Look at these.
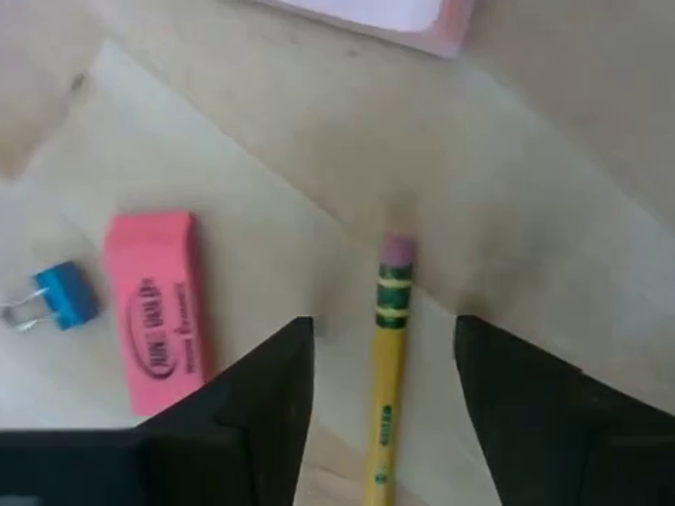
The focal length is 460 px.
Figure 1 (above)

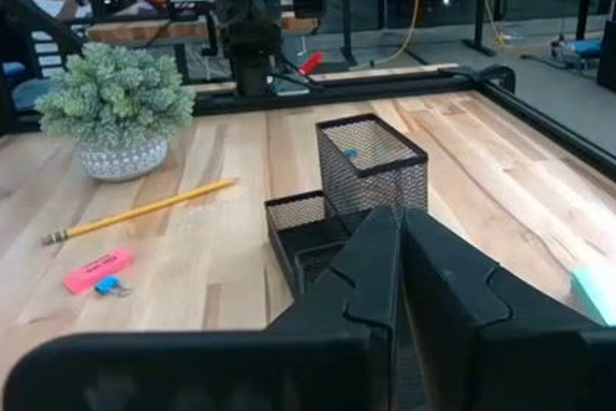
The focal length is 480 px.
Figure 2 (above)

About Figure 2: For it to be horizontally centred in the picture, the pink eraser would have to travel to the right.
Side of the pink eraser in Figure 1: left.
